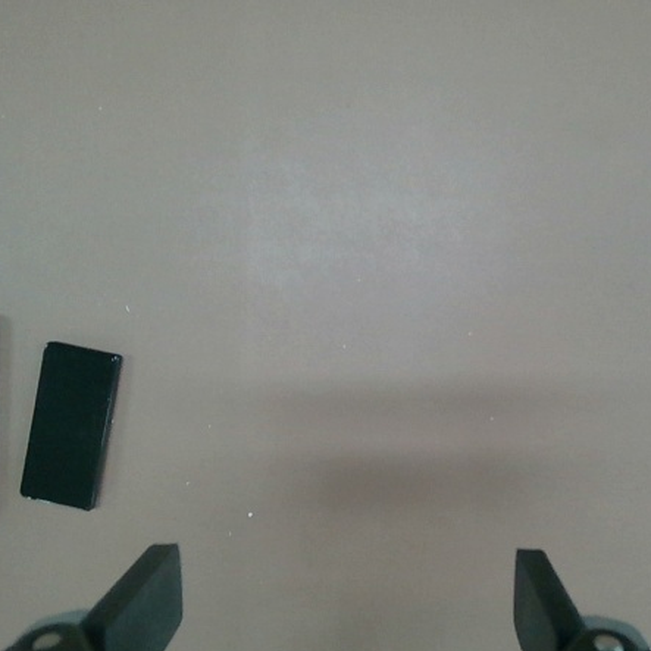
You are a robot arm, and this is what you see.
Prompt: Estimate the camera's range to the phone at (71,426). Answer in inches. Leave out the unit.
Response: 21.5

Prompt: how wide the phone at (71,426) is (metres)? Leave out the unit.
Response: 0.073

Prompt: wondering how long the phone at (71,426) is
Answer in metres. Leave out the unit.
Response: 0.158

